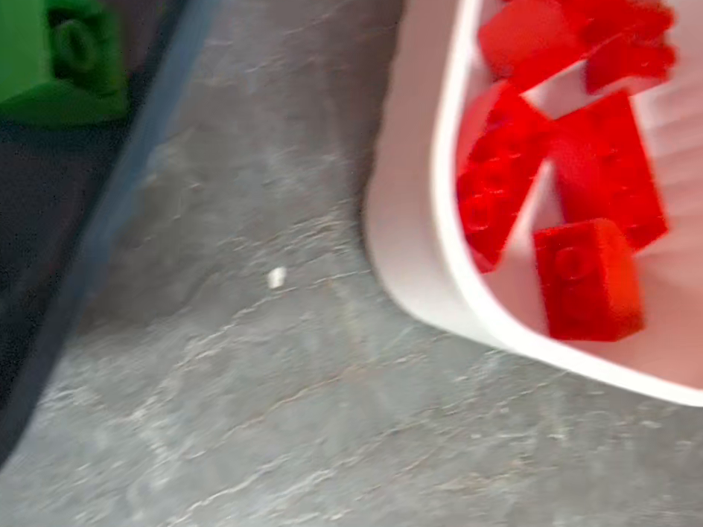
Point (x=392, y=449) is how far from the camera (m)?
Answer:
0.206 m
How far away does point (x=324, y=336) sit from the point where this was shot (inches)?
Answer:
7.8 in
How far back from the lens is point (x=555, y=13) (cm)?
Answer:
20.9 cm
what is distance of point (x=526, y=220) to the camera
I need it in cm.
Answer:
24.9 cm
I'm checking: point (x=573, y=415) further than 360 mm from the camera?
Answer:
no
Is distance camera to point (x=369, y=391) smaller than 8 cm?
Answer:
no
